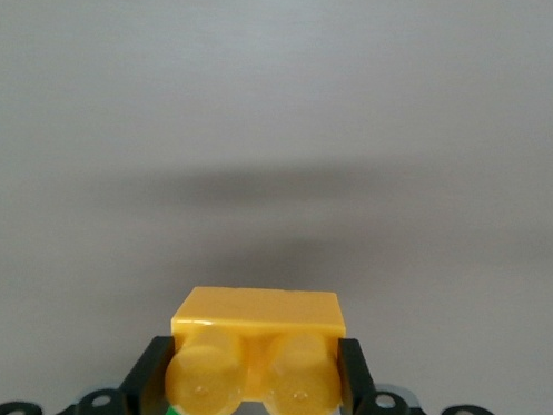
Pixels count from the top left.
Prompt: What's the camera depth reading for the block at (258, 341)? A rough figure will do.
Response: 15 centimetres

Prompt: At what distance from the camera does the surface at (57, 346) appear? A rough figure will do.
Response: 39 centimetres

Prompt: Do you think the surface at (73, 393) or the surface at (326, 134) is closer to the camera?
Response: the surface at (326, 134)

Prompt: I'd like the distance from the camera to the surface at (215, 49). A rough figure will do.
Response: 33 centimetres

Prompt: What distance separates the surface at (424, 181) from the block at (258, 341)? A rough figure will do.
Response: 26 centimetres

